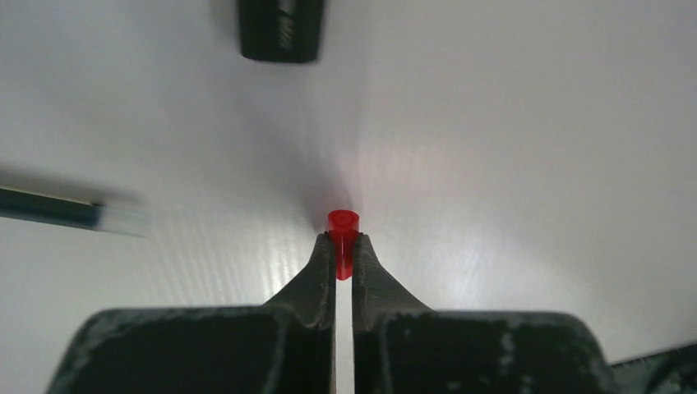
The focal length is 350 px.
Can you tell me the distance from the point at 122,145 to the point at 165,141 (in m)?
0.013

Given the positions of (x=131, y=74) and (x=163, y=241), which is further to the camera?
(x=163, y=241)

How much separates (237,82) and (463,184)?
0.341ft

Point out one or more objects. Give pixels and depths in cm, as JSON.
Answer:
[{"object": "small red pen cap", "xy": [343, 228], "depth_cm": 13.1}]

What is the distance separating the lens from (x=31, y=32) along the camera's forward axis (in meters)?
0.092

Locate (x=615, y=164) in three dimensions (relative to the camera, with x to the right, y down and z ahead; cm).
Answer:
(13.5, -1.7, 17.8)

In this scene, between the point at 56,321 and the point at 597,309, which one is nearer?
the point at 56,321

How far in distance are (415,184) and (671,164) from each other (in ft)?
0.498

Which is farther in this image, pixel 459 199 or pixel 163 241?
pixel 459 199

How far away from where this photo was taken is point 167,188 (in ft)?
0.410

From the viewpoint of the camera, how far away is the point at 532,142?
15.6cm

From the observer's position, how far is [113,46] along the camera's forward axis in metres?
0.097

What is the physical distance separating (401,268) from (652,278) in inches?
8.45

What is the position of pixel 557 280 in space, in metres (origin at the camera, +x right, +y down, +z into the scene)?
(0.134, 0.053, 0.227)

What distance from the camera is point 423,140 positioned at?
0.141 metres

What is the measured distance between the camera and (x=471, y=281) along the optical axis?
0.666ft

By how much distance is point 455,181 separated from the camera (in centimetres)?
15.7

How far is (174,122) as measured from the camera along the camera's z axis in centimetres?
11.3
